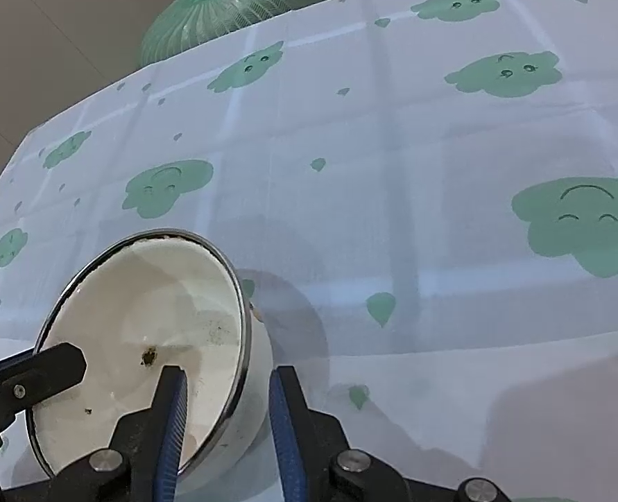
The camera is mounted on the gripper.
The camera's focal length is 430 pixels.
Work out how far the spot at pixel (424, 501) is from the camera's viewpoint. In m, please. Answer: 0.072m
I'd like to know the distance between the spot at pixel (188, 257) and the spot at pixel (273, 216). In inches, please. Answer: 2.2in
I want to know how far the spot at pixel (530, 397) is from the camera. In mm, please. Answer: 121mm
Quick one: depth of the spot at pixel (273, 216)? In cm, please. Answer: 20.6cm
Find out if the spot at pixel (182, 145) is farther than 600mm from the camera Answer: No
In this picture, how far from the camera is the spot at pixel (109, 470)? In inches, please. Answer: 2.7in
